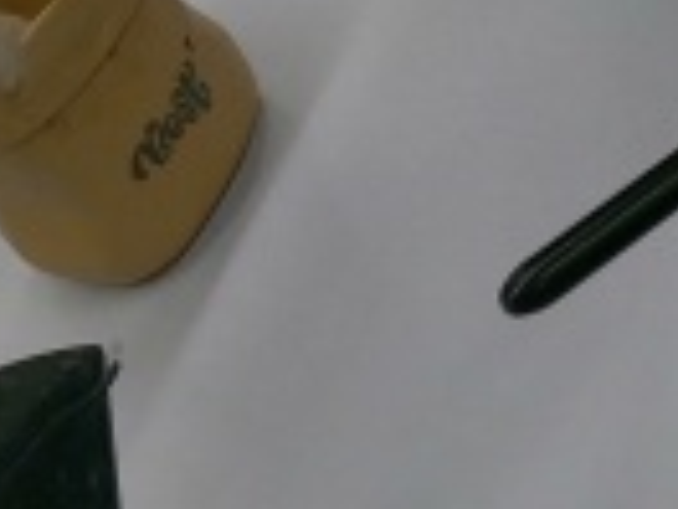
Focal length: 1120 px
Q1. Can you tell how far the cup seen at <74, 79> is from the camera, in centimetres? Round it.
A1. 27 cm

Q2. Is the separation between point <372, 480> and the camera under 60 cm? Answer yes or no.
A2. yes

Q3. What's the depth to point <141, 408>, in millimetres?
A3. 297 mm

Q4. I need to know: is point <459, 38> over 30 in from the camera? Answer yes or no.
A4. no

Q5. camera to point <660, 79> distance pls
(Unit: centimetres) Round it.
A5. 27 cm

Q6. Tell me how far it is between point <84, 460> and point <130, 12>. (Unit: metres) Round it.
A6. 0.21 m

